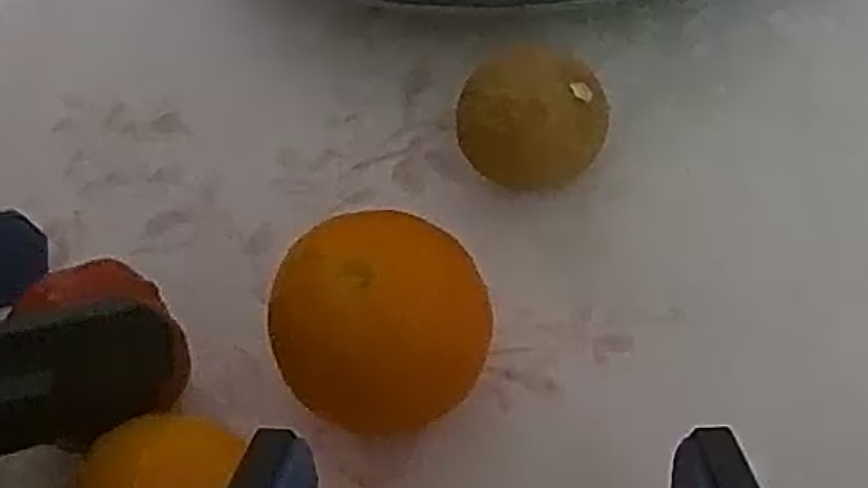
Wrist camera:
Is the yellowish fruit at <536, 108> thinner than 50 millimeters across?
yes
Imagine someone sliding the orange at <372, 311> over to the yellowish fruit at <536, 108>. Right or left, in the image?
right
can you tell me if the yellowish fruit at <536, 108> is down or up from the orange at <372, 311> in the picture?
up
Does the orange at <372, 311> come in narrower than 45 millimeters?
yes
